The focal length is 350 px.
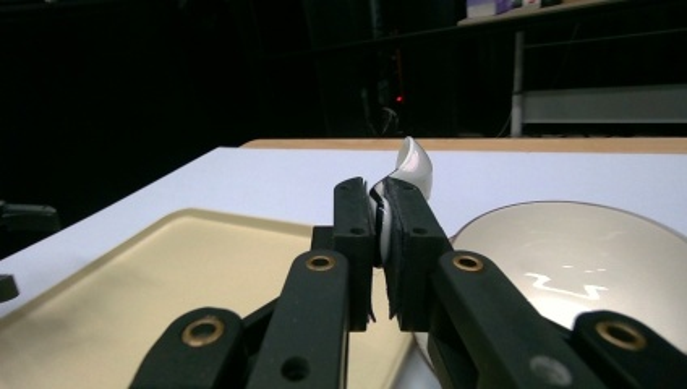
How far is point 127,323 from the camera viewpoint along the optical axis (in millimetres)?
314

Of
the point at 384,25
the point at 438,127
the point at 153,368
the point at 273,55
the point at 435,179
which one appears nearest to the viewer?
the point at 153,368

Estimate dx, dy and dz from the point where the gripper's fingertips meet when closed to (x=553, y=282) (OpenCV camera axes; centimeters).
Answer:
(11.9, 4.7, 10.0)

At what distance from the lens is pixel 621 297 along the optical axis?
19.2cm

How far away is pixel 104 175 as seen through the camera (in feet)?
3.416

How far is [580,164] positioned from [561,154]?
32 millimetres

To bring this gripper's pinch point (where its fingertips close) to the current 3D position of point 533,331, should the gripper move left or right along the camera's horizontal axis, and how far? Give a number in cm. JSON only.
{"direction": "right", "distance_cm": 2.0}

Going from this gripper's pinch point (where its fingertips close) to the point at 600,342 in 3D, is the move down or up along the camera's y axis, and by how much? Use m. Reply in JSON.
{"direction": "down", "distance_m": 0.017}

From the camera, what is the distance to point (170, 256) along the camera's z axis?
0.396 metres

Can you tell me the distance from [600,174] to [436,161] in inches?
7.16

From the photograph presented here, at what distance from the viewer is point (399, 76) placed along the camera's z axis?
204.0 centimetres

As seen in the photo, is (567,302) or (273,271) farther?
(273,271)

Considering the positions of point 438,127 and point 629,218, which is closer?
point 629,218

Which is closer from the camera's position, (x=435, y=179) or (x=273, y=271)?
(x=273, y=271)

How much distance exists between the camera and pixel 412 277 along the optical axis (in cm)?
7.9

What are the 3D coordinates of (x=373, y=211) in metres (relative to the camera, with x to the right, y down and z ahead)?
(0.009, 0.005, 0.099)

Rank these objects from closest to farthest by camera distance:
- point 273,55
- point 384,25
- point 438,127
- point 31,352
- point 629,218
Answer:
1. point 629,218
2. point 31,352
3. point 273,55
4. point 384,25
5. point 438,127

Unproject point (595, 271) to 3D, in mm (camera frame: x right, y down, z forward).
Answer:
(147, 45, 204)

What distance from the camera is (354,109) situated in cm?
169.6

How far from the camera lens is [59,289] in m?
0.375

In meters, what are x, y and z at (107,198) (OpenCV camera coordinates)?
(-0.704, 0.013, 1.048)

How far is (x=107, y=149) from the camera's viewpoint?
1043mm

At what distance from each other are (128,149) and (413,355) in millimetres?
1150

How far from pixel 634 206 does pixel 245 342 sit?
0.376 m

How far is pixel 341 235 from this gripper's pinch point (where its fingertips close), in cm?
3.3

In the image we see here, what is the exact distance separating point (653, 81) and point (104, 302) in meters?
1.795

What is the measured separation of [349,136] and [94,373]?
152.4 centimetres
